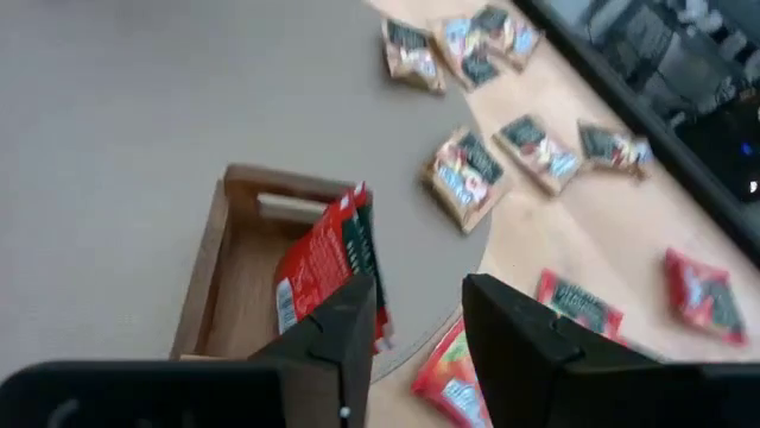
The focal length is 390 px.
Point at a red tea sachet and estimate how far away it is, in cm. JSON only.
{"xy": [561, 295], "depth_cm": 27.2}
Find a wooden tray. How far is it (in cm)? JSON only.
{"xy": [267, 203], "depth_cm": 19.1}
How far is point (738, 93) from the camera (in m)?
1.846
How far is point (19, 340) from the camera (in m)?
0.166
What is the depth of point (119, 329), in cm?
17.9
